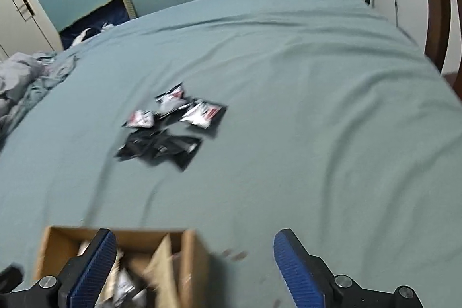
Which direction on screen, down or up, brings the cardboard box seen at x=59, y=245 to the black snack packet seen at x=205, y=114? up
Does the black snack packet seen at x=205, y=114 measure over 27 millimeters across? yes
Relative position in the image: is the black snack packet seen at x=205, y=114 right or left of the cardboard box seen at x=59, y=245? right
